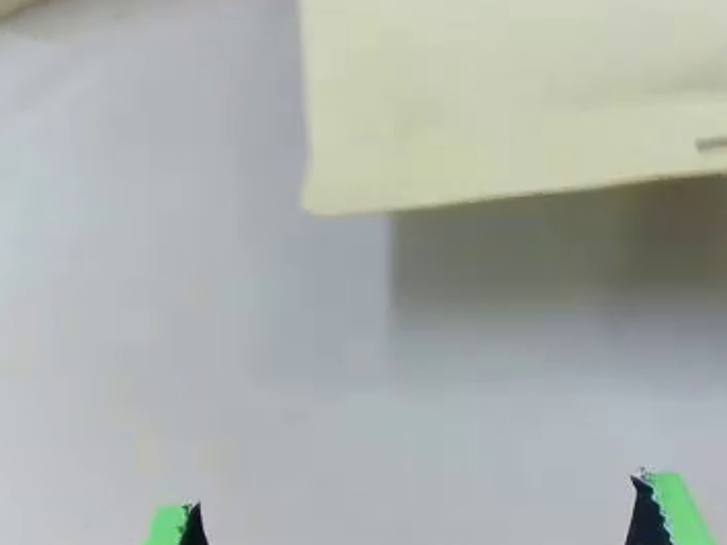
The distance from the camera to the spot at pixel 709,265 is 229 mm.
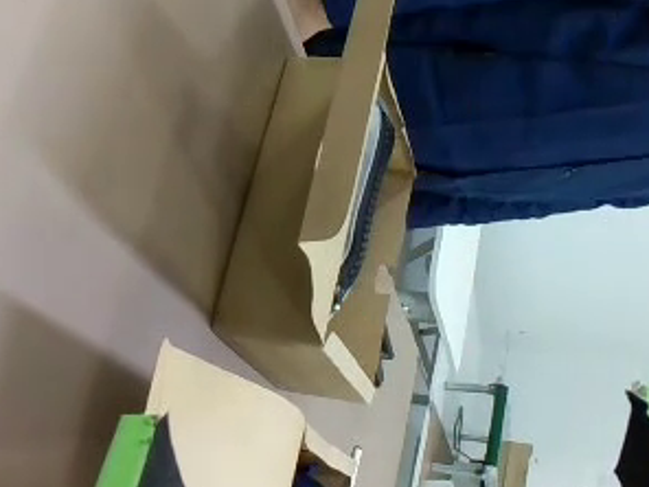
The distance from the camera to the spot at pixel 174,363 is 352 mm.
